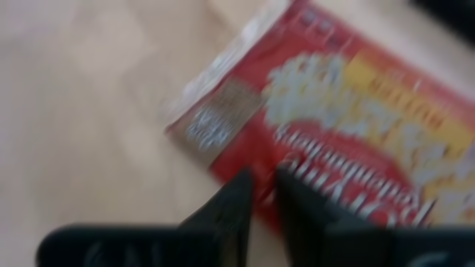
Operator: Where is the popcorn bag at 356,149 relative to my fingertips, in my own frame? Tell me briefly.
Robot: Travel 4.4 cm right, 1.1 cm up and 0.5 cm forward.
